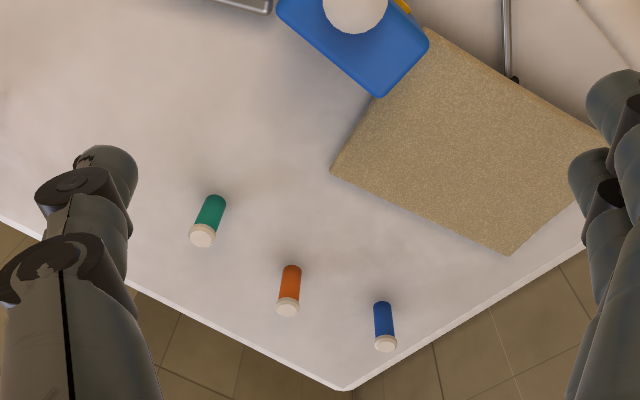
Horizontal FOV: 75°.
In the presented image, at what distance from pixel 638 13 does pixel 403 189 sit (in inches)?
10.67

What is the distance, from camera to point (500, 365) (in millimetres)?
1471

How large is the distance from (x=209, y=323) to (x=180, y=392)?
38.15 inches

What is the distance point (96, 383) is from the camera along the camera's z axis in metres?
0.059

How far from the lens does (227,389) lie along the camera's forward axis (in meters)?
1.574

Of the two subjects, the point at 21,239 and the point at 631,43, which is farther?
the point at 21,239

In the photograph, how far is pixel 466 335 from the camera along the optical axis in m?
1.661

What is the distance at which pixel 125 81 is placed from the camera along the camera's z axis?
427mm

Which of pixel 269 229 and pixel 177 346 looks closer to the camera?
pixel 269 229

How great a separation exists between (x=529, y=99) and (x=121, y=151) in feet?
1.229

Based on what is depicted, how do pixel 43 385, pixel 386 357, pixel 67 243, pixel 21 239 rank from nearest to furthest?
pixel 43 385
pixel 67 243
pixel 386 357
pixel 21 239

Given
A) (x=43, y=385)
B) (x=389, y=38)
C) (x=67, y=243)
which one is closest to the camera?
(x=43, y=385)

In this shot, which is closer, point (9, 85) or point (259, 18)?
point (259, 18)

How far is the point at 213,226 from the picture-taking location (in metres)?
0.464

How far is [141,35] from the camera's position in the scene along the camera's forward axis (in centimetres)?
40.0

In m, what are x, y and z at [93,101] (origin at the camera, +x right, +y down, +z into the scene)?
(-0.238, -0.103, 0.441)

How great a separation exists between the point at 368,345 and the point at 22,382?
64.2cm

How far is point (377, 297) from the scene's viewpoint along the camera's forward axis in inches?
23.42

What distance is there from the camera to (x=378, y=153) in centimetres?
44.9

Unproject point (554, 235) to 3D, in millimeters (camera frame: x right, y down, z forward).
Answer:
(289, 44, 518)

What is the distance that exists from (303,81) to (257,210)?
173mm

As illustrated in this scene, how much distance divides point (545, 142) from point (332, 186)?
8.90 inches

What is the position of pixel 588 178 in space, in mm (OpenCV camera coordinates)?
(74, -6, 116)
